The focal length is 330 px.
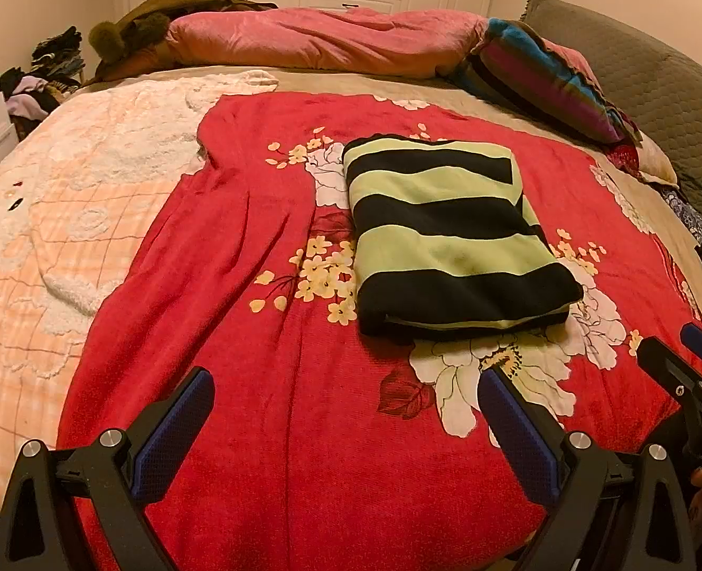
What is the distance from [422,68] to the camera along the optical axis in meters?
0.736

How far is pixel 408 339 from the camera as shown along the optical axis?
0.251m

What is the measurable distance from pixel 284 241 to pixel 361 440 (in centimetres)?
18.9

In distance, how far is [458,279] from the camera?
24.1cm

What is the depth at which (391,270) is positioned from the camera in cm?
22.9

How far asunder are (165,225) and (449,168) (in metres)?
0.283

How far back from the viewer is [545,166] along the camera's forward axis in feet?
1.665

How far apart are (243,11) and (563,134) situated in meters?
1.092

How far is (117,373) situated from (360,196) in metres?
0.244

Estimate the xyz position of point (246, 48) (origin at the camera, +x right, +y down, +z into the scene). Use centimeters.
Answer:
(-27.4, -63.1, 66.7)

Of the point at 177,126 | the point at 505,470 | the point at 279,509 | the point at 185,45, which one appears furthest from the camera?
the point at 185,45

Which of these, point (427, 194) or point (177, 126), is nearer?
point (427, 194)

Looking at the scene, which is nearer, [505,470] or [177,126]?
[505,470]

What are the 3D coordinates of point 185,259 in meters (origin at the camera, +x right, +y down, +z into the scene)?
(-0.143, -0.022, 0.254)

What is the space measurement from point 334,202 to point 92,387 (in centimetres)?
29.3

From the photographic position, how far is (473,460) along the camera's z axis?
0.193m

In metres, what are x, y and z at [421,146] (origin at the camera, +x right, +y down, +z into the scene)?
(0.077, -0.151, 0.327)

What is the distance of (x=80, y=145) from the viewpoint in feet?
1.300

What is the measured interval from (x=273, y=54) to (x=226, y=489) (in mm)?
896

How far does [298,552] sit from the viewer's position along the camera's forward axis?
14.4cm

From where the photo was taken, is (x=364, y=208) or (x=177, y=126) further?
(x=177, y=126)

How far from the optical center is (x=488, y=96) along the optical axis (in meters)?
0.755

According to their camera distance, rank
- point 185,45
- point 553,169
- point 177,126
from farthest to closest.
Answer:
point 185,45 > point 553,169 > point 177,126
